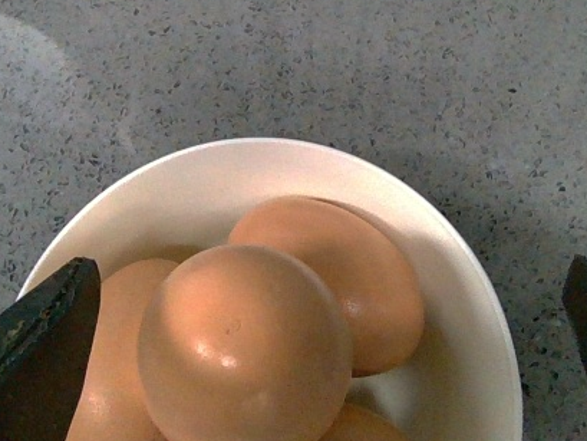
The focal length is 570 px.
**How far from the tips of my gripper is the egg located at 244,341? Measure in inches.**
roughly 0.7 inches

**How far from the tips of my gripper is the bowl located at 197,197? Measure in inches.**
roughly 2.6 inches

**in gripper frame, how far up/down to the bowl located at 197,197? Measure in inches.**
down by 0.8 inches

